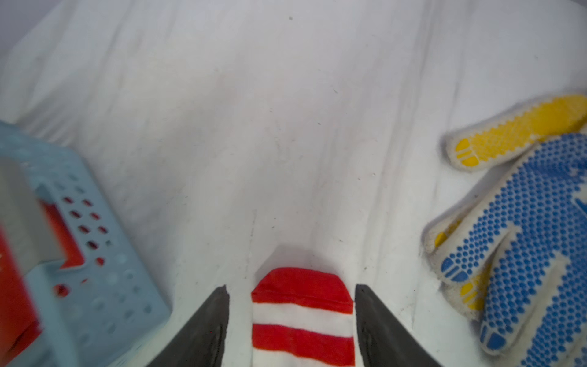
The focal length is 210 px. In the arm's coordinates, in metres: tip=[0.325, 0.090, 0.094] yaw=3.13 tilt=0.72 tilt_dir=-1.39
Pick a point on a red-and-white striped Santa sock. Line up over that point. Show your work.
Red-and-white striped Santa sock: pixel (302, 301)
Where the gripper would land: (305, 270)
Offset right in the picture ≈ -0.002 m
Offset up in the picture ≈ -0.019 m
Picture right, in the arm's axes = (cos(yaw), sin(yaw)) = (cos(3.13), sin(3.13)) = (-1.000, 0.012)
Picture up, in the arm's axes = (-sin(yaw), cos(yaw)) = (-0.012, -1.000)
Move = offset right · picture right + offset up · picture up = -0.002 · (-1.000, 0.012) + (-0.019) · (-0.012, -1.000) = (0.002, 0.019) m
New position = tip + move = (0.325, 0.090) + (0.002, 0.019) = (0.327, 0.109) m
Length of the move = √(0.002² + 0.019²) = 0.019 m
Lined up already (within 0.02 m)? 0.019 < 0.02, so yes
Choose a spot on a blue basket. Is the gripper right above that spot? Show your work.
Blue basket: pixel (113, 307)
Where the gripper would land: (305, 270)
Offset right in the picture ≈ -0.120 m
Offset up in the picture ≈ -0.017 m
Picture right, in the arm's axes = (cos(yaw), sin(yaw)) = (cos(3.13), sin(3.13)) = (-1.000, 0.012)
Picture up, in the arm's axes = (-sin(yaw), cos(yaw)) = (-0.012, -1.000)
Move = offset right · picture right + offset up · picture up = -0.120 · (-1.000, 0.012) + (-0.017) · (-0.012, -1.000) = (0.120, 0.016) m
New position = tip + move = (0.325, 0.090) + (0.120, 0.016) = (0.445, 0.106) m
Length of the move = √(0.120² + 0.016²) = 0.121 m
Lined up (within 0.02 m)? 0.121 ≥ 0.02, so no
